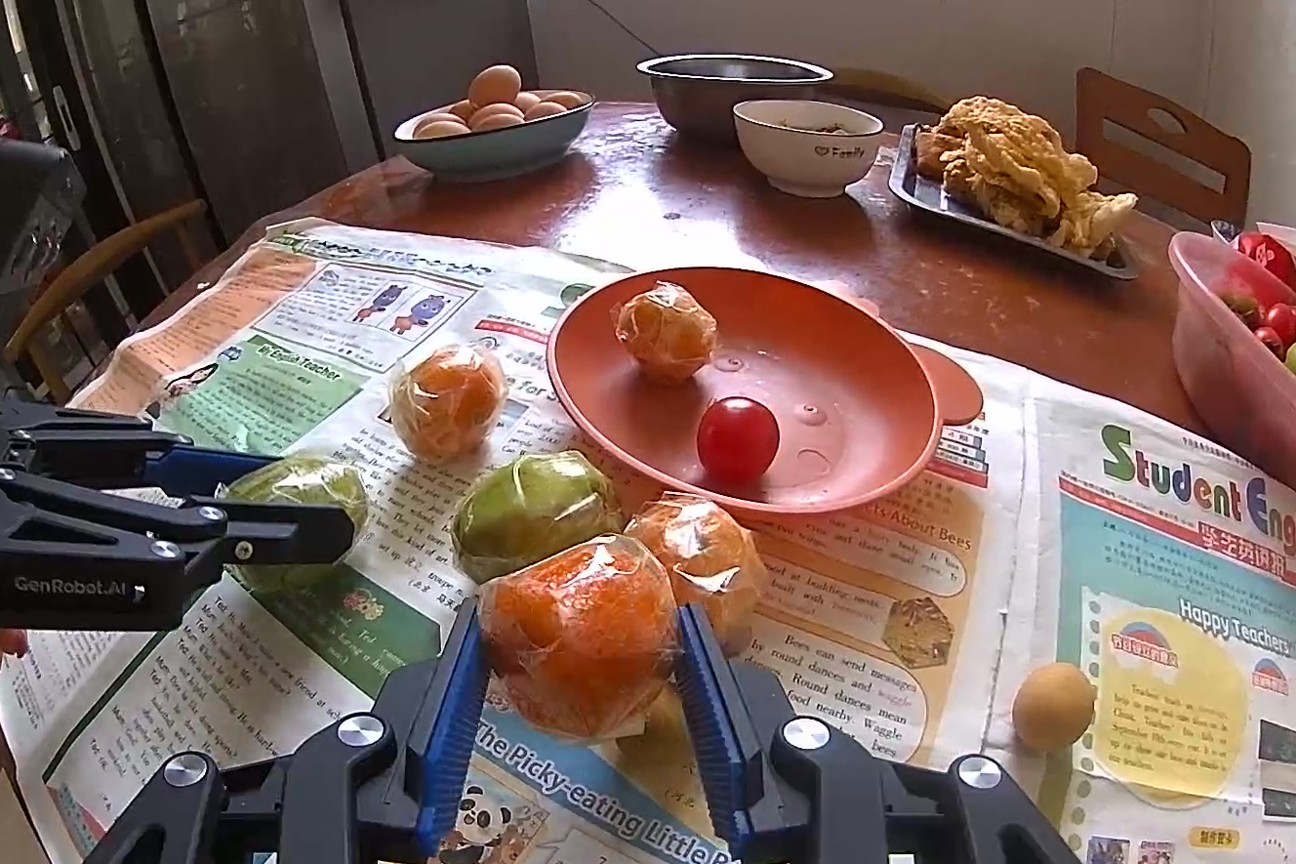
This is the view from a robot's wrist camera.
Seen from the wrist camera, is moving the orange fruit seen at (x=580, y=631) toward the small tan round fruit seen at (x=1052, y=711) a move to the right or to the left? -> Right.
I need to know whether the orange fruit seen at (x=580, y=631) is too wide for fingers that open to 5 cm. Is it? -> No.
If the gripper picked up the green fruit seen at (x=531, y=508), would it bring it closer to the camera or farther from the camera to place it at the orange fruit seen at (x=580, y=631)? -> Closer.
